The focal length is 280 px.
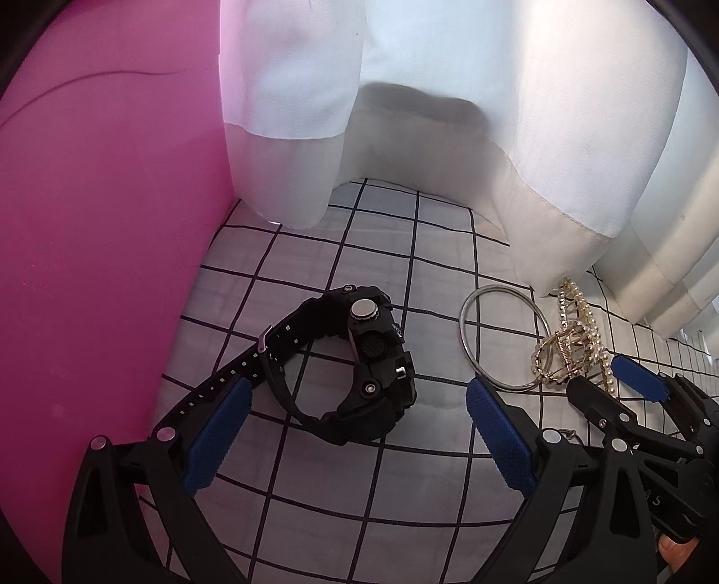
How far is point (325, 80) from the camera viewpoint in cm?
11.0

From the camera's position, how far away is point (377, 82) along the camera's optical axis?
0.511 ft

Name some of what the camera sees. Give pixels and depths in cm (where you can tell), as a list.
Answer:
- white curtain [450, 112]: 16.4 cm
- pink box [90, 270]
- checked cloth [315, 517]: 9.8 cm
- black watch [360, 369]: 9.2 cm
- silver bangle [468, 324]
- pearl hair clip [571, 342]: 12.9 cm

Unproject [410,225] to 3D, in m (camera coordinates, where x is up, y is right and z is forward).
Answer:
(0.055, 0.038, 0.197)

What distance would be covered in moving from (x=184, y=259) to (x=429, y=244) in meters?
0.16

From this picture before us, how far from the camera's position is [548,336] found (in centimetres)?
15.4

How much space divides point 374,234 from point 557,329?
0.491 feet

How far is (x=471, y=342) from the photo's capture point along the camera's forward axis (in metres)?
0.15

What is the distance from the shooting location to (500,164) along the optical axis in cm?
16.4

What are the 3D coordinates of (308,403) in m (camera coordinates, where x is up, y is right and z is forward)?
(-0.051, -0.025, 0.128)

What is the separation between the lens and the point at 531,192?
0.439 ft

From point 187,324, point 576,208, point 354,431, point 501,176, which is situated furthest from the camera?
point 501,176

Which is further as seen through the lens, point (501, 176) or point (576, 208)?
point (501, 176)

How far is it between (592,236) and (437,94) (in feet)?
0.47

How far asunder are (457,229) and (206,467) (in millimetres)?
211

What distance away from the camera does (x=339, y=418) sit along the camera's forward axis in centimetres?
8.7

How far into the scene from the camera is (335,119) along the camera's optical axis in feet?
0.44

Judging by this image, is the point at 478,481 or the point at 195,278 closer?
the point at 478,481
